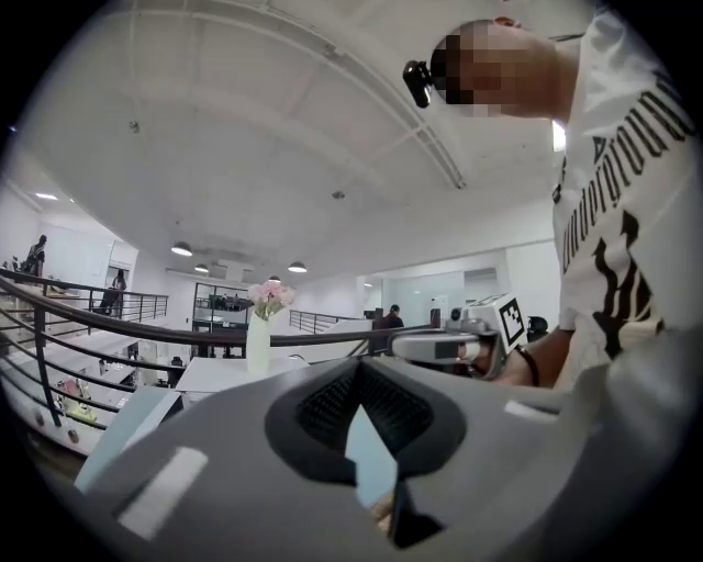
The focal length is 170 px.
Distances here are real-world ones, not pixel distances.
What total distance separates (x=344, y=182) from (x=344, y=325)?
2.899 m

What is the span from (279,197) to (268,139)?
1.491m

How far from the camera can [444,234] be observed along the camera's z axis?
2.764 metres

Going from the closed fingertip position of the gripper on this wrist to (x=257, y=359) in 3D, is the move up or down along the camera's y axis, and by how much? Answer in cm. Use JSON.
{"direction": "down", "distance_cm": 19.5}

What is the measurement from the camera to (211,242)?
4974 mm

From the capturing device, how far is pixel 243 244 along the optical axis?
5.520 m

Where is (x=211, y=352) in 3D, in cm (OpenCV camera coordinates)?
(-613.3, 321.7, 549.5)

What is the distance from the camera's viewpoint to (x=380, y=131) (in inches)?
74.04

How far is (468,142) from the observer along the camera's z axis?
1.683 metres

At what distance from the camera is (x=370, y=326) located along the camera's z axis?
384.2cm

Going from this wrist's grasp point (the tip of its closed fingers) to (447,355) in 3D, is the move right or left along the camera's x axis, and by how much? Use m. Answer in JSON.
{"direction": "right", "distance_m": 0.096}

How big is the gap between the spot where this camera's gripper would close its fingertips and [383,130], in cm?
280.5

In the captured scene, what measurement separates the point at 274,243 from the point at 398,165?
481.4 cm

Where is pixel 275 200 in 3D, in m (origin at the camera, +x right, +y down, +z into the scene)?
(-1.846, -1.849, 3.477)

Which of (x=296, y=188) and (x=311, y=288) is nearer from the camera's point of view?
(x=296, y=188)

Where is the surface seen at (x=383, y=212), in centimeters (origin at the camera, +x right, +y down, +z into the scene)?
(73.5, -161.5, 383.3)

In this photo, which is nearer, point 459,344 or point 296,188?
point 459,344

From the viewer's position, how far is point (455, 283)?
423.3 centimetres

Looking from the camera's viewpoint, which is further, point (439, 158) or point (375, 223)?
point (375, 223)

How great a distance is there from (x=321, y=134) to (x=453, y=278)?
455.7cm

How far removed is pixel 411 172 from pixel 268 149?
2.516 m

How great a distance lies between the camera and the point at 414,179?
9.156 feet

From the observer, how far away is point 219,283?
5.521 m

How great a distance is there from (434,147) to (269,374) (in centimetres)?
299.8

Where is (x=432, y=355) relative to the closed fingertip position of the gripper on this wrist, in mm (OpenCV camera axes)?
(77, 30, 51)

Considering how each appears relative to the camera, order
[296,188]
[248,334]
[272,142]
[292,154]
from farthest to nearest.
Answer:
1. [296,188]
2. [292,154]
3. [272,142]
4. [248,334]

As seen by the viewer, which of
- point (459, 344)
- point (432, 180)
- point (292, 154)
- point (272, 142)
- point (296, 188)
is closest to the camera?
point (459, 344)
